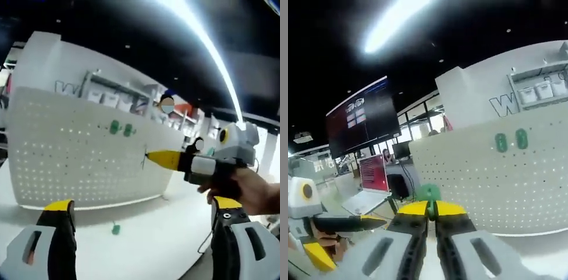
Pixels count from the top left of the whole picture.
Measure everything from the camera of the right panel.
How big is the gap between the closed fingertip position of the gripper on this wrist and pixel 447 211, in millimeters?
43

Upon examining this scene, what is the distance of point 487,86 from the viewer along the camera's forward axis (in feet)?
7.730

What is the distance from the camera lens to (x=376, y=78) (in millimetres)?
2381

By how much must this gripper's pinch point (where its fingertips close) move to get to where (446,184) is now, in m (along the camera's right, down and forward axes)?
(0.046, 0.083, 0.251)

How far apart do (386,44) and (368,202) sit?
219.7 centimetres

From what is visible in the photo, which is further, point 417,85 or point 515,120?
point 417,85

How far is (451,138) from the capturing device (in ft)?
1.098

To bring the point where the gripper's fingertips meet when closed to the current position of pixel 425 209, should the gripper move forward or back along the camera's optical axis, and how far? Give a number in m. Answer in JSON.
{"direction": "back", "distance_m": 0.040}

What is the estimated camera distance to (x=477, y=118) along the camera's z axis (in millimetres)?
2576

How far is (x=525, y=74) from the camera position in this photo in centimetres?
141.1

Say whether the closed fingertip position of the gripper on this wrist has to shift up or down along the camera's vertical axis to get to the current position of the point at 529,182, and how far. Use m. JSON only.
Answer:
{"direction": "down", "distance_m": 0.041}

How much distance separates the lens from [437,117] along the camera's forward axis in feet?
13.246

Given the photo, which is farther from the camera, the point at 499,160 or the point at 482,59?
the point at 482,59

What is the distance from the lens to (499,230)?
26.5 cm

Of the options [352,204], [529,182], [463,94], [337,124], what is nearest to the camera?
[529,182]

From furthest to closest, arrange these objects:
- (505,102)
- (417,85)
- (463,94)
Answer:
(417,85)
(463,94)
(505,102)

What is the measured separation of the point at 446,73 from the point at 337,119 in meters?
2.809

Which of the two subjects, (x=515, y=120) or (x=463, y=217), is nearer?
(x=463, y=217)

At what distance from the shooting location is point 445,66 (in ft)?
8.389

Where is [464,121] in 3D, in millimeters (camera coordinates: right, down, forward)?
(839, -427, 2744)

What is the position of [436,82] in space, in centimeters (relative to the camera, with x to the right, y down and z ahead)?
(20.4, -152.3, 301.8)

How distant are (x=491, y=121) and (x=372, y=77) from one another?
2832 mm

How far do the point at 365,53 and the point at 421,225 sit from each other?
2397 millimetres

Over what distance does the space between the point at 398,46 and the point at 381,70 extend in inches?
28.37

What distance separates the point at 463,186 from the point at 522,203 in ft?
0.610

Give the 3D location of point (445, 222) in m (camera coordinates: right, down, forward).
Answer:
(0.011, 0.054, 0.067)

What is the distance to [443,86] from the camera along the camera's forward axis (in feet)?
9.441
